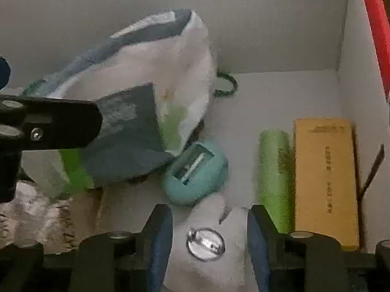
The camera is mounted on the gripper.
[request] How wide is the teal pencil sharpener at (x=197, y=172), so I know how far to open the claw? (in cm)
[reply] 3.7 centimetres.
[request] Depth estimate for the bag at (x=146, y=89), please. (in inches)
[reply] 7.3 inches.
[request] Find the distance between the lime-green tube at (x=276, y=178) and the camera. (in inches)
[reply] 8.6 inches.
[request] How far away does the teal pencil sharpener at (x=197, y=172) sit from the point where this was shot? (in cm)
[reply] 22.1 centimetres.
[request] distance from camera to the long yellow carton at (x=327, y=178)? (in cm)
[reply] 19.6 centimetres.
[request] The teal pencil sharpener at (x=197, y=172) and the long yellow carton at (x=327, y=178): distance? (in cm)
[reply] 6.8 centimetres.
